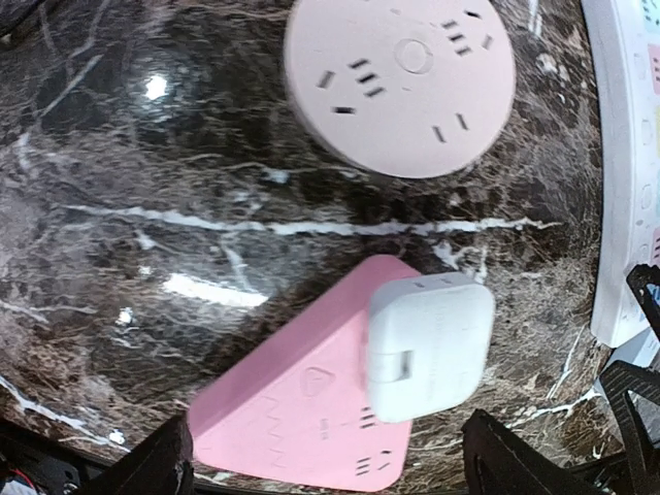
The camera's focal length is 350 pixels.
From where the picture was taken, the surface at 496,55 is about 13 cm away.
Measured from the camera, the closer of the surface at 155,22 and the surface at 564,430 is the surface at 155,22.
In this photo, of the surface at 316,45 and the surface at 86,239, the more distant one is the surface at 86,239.
Measured from the camera, the surface at 397,299 is 13 cm away.
The actual distance between the surface at 155,22 and the surface at 86,239 is close to 11 cm.
Measured from the camera, the surface at 448,164 is 14 cm away.
